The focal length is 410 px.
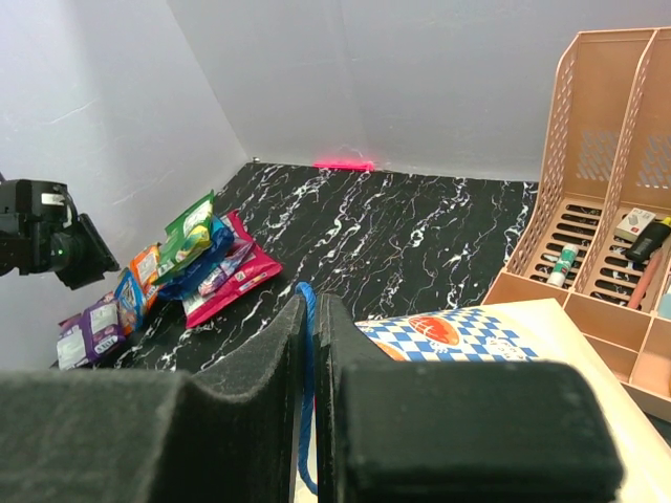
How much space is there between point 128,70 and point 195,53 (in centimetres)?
18.0

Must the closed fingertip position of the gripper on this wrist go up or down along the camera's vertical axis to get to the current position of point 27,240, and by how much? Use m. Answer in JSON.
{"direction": "up", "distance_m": 0.035}

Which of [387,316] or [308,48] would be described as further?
[308,48]

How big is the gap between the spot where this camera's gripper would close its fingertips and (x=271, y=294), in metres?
0.600

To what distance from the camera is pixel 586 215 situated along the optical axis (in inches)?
25.25

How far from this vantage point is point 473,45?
25.80 inches

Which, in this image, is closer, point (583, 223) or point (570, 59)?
point (570, 59)

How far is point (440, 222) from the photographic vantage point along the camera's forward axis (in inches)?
29.11

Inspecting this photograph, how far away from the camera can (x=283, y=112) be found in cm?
95.9

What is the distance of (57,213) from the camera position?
536 mm

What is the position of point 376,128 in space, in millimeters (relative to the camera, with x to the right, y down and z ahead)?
(85, -266, 861)

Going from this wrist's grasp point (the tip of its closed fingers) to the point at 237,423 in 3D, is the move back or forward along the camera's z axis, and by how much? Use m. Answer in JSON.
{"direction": "back", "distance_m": 0.100}

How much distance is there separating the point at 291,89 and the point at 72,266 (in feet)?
1.840

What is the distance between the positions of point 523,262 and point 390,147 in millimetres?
407

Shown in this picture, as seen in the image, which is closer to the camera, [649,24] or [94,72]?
[649,24]

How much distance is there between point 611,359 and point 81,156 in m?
0.923

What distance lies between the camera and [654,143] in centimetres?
54.1

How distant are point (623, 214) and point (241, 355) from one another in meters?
0.693

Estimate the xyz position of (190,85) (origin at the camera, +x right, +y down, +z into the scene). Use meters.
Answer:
(-0.341, -0.398, 0.958)

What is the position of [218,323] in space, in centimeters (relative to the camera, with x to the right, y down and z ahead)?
(-20.8, 12.0, 72.8)

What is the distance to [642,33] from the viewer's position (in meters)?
0.464

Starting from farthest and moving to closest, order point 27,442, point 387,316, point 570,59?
point 387,316, point 570,59, point 27,442

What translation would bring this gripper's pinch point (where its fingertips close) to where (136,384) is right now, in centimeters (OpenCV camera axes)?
(-0.8, -0.6, -11.6)

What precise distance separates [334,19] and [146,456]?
833 mm

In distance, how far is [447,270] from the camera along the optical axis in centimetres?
65.9

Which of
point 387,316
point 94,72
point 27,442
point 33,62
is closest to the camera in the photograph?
point 27,442

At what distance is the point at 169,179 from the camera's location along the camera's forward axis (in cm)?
95.9
